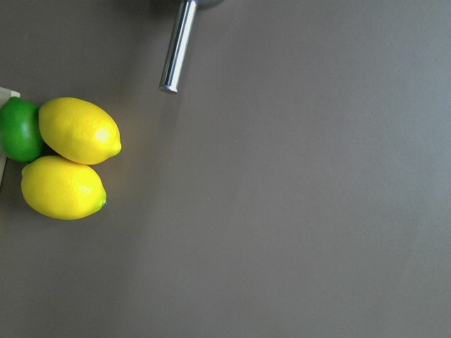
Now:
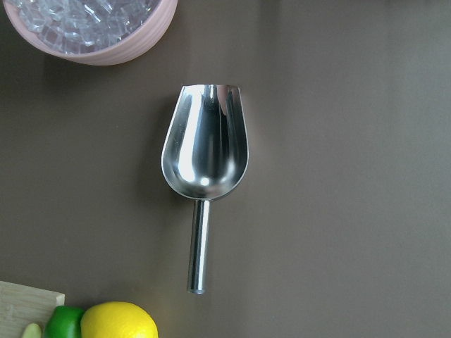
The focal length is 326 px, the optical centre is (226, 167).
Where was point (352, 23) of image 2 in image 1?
out of view
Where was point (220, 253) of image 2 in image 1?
[194, 75]
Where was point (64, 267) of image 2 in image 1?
[21, 64]
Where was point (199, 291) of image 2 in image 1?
[172, 88]
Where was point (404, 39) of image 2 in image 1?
out of view
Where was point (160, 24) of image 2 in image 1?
out of view
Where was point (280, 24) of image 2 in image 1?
out of view
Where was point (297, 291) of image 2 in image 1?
[263, 122]
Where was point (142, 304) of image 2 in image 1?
[105, 114]
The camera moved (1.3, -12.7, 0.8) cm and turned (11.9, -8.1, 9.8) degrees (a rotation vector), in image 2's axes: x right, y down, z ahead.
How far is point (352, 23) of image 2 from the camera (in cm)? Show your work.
In image 1: out of view, so can't triangulate
Depth ~ 39.1 cm
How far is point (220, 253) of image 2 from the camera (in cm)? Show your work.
In image 1: (194, 75)
Lens distortion: small
Corrected for the turn = (194, 75) rotated by (-11.9, 8.1, -9.8) degrees = (232, 148)
Disparity in y = 148 - 253 = -105 px
Pixels from centre = 148 - 167 = -19 px
Depth = (focal length * move down - pixels from centre * move ahead) / disparity = (326 * (-12.7) - (-19) * 0.8) / (-105) = (-4140.2 - (-15.2)) / (-105) = -4125 / (-105) = 39.3 cm
